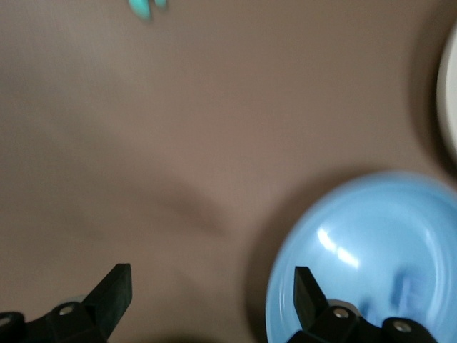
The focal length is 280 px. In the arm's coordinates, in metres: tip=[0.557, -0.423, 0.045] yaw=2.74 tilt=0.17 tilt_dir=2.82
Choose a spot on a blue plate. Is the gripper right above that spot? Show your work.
Blue plate: at (376, 242)
Spot straight below the gripper: (206, 251)
Offset right in the image ≈ 0.144 m
Offset up in the image ≈ -0.003 m
Image right, in the arm's axes = (cos(yaw), sin(yaw)) = (cos(2.74), sin(2.74)) = (-0.920, 0.391)
Image up, in the arm's axes = (-sin(yaw), cos(yaw)) = (-0.391, -0.920)
Move = offset right × image right + offset up × image up = 0.144 × (-0.920, 0.391) + (-0.003) × (-0.391, -0.920) = (-0.131, 0.059) m
New position = tip + move = (0.557, -0.423) + (-0.131, 0.059) = (0.426, -0.364) m
Length of the move = √((-0.131)² + 0.059²) = 0.144 m
Lined up (within 0.02 m)? 0.144 ≥ 0.02, so no
